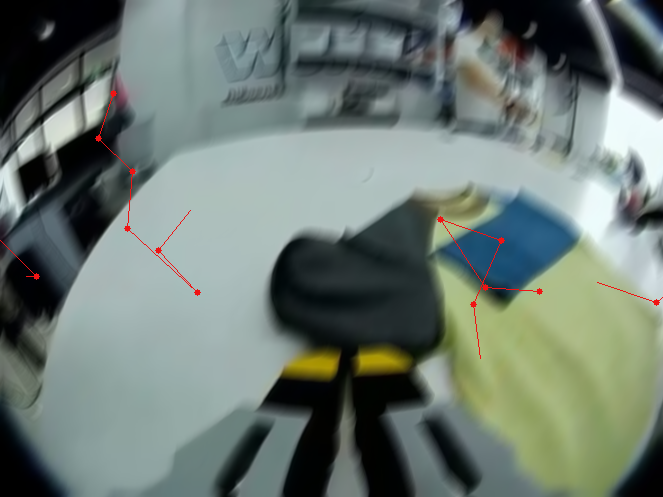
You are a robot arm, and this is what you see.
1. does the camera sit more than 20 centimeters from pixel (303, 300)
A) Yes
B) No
B)
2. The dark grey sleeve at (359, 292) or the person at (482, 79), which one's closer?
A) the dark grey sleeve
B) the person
A)
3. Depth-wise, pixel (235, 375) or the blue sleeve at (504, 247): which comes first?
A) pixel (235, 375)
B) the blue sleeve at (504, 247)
A)
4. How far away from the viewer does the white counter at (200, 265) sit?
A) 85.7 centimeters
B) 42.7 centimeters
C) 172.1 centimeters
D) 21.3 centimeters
D)
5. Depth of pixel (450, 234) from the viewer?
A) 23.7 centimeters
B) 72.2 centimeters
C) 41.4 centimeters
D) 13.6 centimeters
A)
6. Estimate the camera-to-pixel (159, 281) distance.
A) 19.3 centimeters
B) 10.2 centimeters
A)
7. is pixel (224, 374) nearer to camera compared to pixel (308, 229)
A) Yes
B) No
A)
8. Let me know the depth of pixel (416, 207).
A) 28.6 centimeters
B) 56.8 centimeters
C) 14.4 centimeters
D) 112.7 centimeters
A)
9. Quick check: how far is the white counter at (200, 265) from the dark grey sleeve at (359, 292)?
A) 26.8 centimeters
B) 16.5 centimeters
B)
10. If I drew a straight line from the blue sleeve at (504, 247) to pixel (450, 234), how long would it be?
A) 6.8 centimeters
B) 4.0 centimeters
A)
